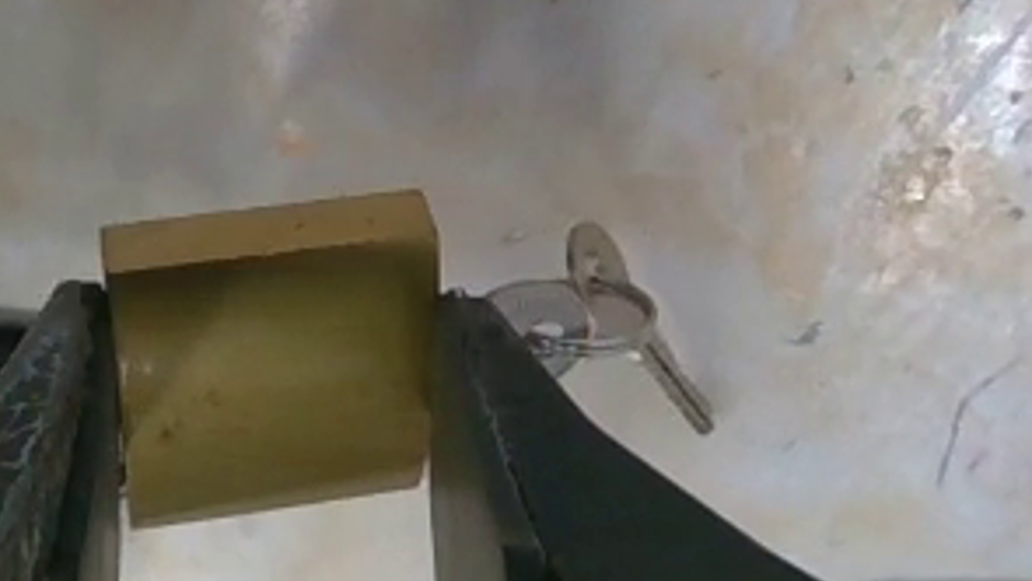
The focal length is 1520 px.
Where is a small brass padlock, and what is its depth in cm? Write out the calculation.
Position in the image: (271, 390)
Opposite edges: (263, 207), (299, 505)
Span in pixels = √((299 − 263)² + (505 − 207)²) = 300 px
Real span ≈ 3.0 cm
Distance from the camera = focal length × real span ÷ span in pixels = 1520 × 3.0 ÷ 300 = 15.2 cm
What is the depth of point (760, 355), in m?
0.183
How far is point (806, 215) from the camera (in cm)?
17.7
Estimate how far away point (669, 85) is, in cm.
17.6
